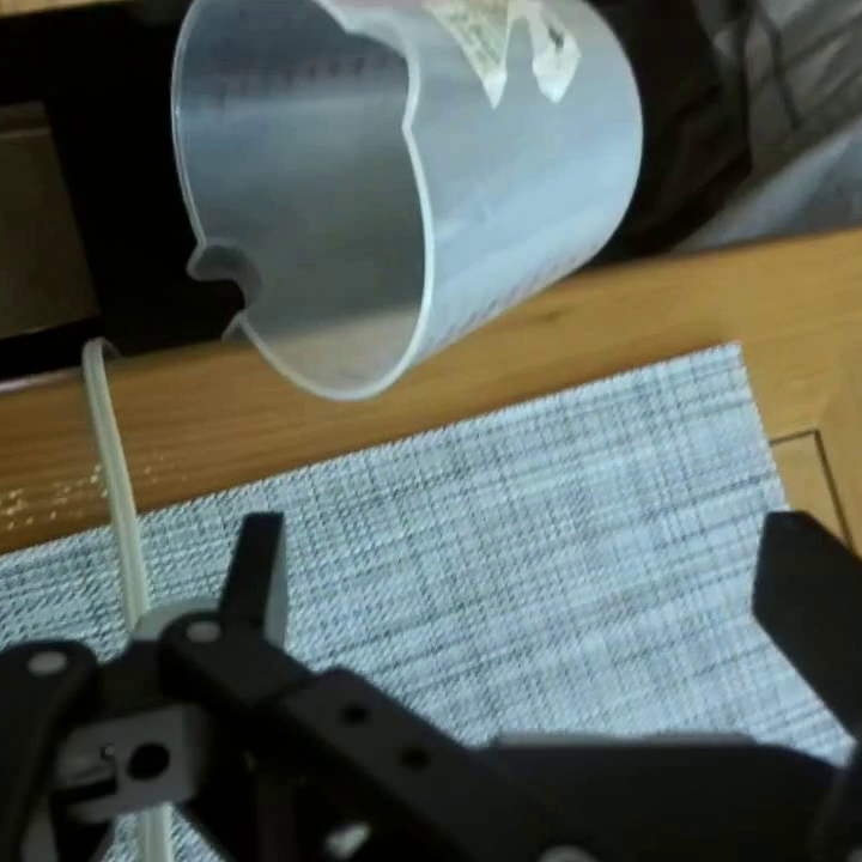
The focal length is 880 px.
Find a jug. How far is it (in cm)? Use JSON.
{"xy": [535, 168], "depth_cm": 25.3}
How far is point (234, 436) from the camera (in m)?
0.313
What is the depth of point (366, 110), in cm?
30.1
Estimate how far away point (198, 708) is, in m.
0.108
